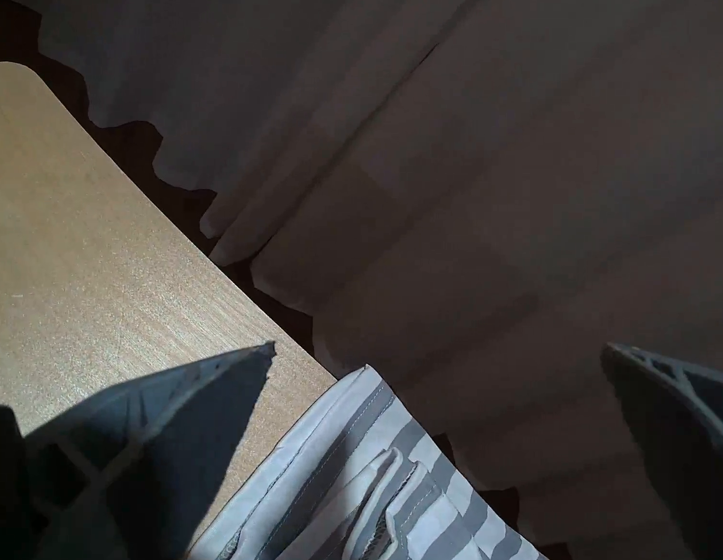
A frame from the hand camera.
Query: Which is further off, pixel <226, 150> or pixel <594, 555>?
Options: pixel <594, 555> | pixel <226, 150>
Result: pixel <594, 555>
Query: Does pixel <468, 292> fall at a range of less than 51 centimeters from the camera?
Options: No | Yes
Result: No
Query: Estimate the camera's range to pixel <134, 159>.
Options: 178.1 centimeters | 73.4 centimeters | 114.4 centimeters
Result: 114.4 centimeters
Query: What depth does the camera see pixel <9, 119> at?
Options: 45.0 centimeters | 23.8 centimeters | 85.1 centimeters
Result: 23.8 centimeters
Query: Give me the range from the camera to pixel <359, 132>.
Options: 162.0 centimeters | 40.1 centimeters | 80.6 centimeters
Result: 80.6 centimeters
